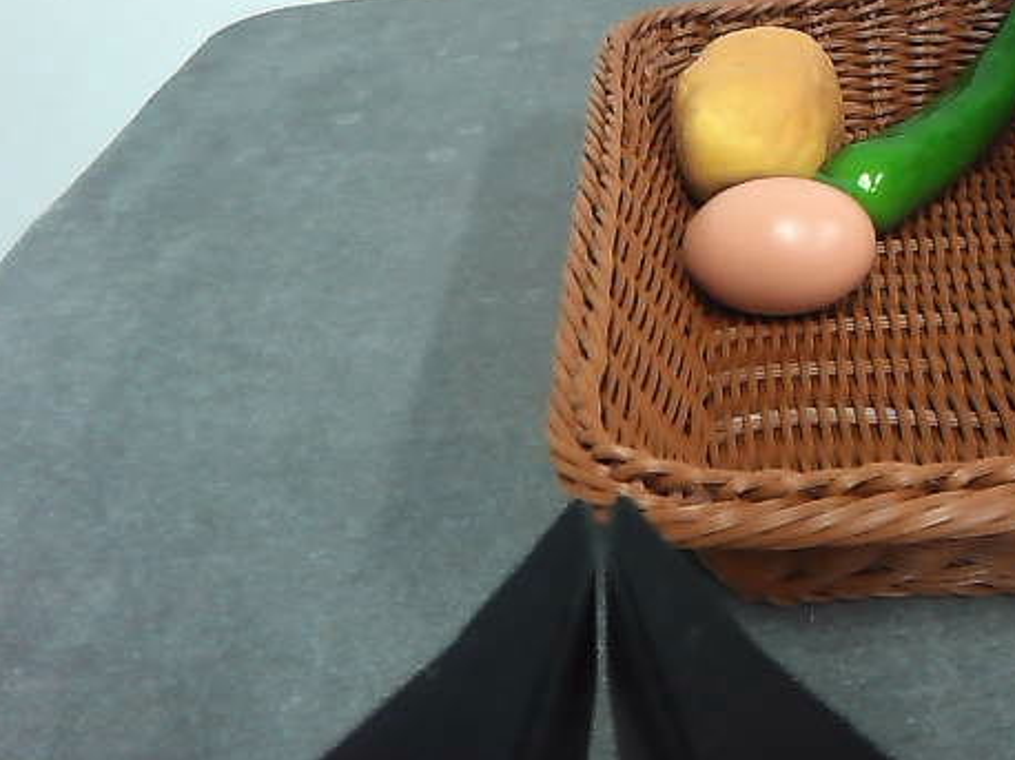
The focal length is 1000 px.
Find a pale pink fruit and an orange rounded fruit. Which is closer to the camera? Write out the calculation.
Pale pink fruit: at (778, 244), depth: about 30.1 cm
Orange rounded fruit: at (761, 107), depth: about 34.3 cm
Compare the depths: 30.1 < 34.3
Closer: pale pink fruit
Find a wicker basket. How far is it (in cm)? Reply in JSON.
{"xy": [940, 497], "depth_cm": 19.1}
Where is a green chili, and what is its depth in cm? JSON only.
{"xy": [965, 107], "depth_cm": 36.6}
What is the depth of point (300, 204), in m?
0.46
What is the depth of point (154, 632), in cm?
26.5
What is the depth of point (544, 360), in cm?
34.0
